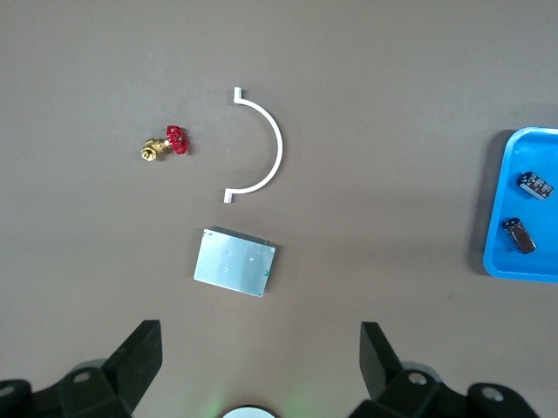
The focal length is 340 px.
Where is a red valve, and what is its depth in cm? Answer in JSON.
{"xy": [175, 134], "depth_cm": 56.2}
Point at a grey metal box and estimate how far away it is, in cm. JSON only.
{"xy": [235, 260], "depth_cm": 60.1}
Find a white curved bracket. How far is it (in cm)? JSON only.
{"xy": [239, 100], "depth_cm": 57.1}
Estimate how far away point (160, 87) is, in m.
0.588
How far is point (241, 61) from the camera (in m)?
0.574
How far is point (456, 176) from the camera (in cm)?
59.5
